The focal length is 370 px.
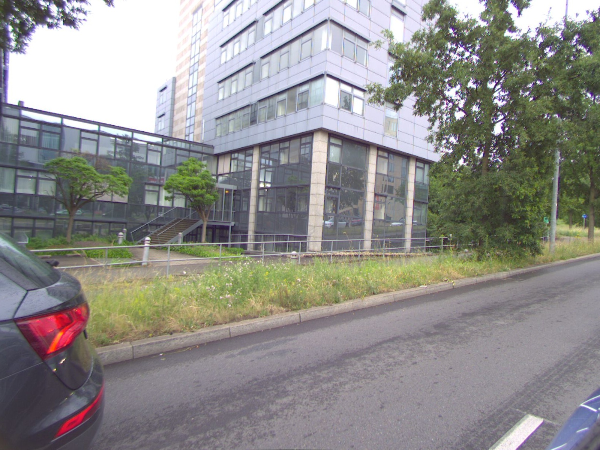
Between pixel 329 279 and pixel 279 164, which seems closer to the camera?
pixel 329 279

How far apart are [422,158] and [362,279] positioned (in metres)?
25.4

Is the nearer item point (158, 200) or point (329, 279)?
point (329, 279)

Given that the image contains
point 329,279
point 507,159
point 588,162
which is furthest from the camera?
point 588,162

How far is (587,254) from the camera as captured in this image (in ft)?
55.2

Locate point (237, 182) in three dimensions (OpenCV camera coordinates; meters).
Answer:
(-5.54, -3.61, 32.51)

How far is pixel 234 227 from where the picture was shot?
32.5m

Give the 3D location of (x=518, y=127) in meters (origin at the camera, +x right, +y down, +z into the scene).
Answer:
(6.61, -2.85, 11.39)

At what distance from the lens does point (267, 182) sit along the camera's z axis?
28.8m

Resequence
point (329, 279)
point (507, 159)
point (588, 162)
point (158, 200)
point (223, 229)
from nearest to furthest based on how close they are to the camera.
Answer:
point (329, 279), point (507, 159), point (588, 162), point (158, 200), point (223, 229)

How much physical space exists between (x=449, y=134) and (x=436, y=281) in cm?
763

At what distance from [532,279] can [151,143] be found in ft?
97.3

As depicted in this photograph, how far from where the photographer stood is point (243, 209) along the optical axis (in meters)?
32.1

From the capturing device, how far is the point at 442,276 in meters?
9.11

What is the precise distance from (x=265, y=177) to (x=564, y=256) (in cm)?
1987

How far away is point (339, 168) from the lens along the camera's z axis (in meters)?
25.3

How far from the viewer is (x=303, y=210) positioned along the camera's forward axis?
995 inches

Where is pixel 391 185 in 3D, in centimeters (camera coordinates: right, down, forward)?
(706, -291, 2887)

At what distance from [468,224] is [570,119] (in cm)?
433

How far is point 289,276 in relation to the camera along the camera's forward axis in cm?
753

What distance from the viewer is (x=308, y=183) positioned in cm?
2479

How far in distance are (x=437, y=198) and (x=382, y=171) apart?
53.0 ft
